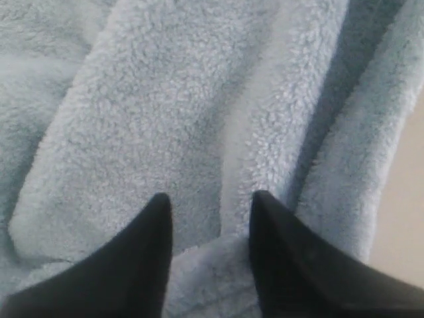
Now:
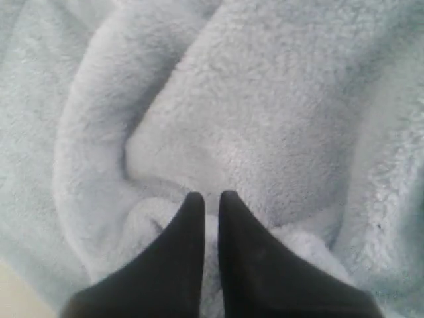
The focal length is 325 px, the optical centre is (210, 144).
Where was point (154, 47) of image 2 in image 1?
[14, 130]
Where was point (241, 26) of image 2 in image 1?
[89, 102]
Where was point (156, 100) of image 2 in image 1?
[26, 180]
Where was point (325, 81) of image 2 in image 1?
[180, 137]
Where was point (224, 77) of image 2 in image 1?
[85, 148]
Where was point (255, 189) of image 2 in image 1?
hidden
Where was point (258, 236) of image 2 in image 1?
on the gripper
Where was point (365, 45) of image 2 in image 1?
[201, 104]
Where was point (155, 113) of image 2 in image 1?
[27, 193]
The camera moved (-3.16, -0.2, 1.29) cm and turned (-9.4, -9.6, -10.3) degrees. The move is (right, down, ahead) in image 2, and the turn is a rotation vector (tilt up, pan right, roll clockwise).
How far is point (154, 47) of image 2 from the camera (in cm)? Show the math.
In image 1: (14, 130)
Lens distortion: small
Corrected for the turn = (14, 130) rotated by (9.4, 9.6, 10.3) degrees = (87, 51)
Disparity in x = 87 - 154 = -67 px
Pixels from centre = 87 - 210 = -123 px
Depth = (focal length × move right - pixels from centre × move ahead) / disparity = (325 × (-3.16) - (-123) × 1.29) / (-67) = (-1027 - (-158.67)) / (-67) = -868.33 / (-67) = 13.0 cm
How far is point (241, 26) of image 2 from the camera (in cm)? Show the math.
In image 1: (89, 102)
Lens distortion: small
Corrected for the turn = (89, 102) rotated by (9.4, 9.6, 10.3) degrees = (158, 33)
Disparity in x = 158 - 241 = -83 px
Pixels from centre = 158 - 210 = -52 px
Depth = (focal length × move right - pixels from centre × move ahead) / disparity = (325 × (-3.16) - (-52) × 1.29) / (-83) = (-1027 - (-67.08)) / (-83) = -959.92 / (-83) = 11.6 cm
